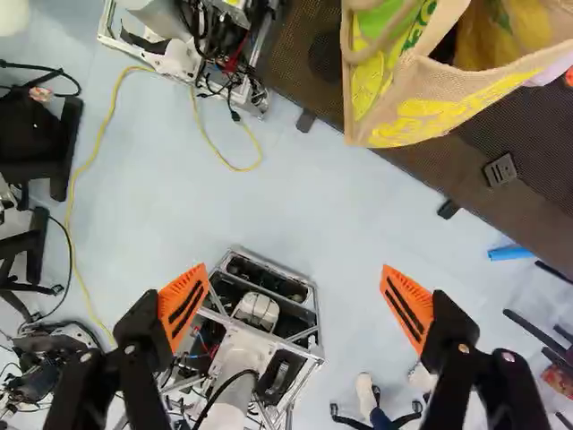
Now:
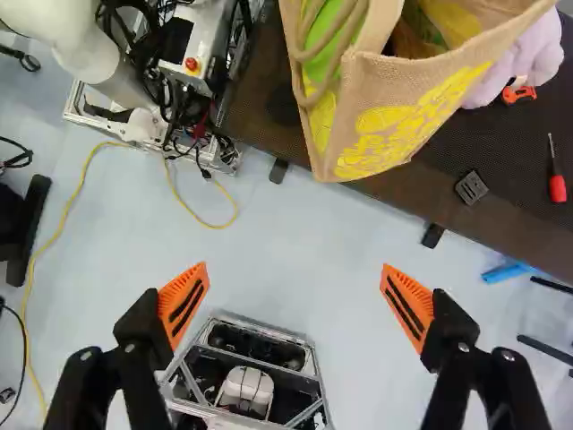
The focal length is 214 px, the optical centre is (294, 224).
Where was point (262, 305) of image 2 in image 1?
[275, 246]
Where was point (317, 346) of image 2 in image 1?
[319, 287]
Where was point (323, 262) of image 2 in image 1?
[337, 216]
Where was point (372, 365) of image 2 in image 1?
[364, 310]
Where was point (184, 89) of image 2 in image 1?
[221, 18]
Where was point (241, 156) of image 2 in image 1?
[270, 97]
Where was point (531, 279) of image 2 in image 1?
[536, 262]
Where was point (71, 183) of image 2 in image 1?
[103, 107]
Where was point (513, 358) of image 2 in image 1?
on the gripper
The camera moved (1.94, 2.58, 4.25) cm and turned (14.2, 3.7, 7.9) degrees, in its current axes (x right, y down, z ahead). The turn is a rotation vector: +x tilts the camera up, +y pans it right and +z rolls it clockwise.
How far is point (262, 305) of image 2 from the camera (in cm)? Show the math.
Same point in image 1: (275, 246)
Lens distortion: small
Corrected for the turn = (275, 246) rotated by (-14.2, -3.7, -7.9) degrees = (267, 306)
Parallax in x = 267 - 262 = 5 px, too small to triangulate
Estimated depth: about 110.4 cm
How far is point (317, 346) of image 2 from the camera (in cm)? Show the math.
Same point in image 1: (319, 287)
Lens distortion: small
Corrected for the turn = (319, 287) rotated by (-14.2, -3.7, -7.9) degrees = (320, 346)
Parallax in x = 320 - 317 = 3 px, too small to triangulate
Estimated depth: about 111.9 cm
